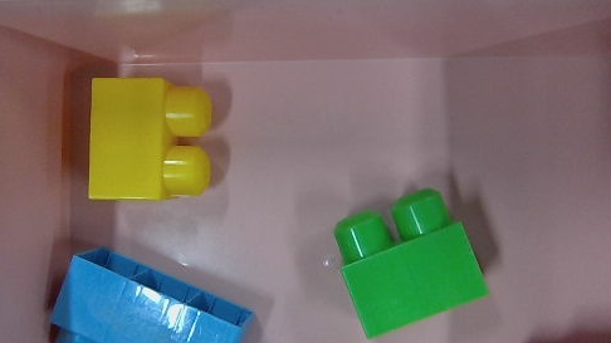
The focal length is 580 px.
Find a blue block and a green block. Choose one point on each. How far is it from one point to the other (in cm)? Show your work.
Blue block: pixel (118, 307), depth ≈ 29.2 cm
Green block: pixel (400, 283), depth ≈ 28.2 cm
Offset in the image plane ≈ 14.1 cm
Depth offset = 29.2 − 28.2 = 1.0 cm
Straight-line distance = √(offset in the image plane² + depth offset²) = √(14.1² + 1.0²) = 14.1 cm
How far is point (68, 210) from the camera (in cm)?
32.4
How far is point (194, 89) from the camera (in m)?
0.304
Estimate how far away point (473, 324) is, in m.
0.310
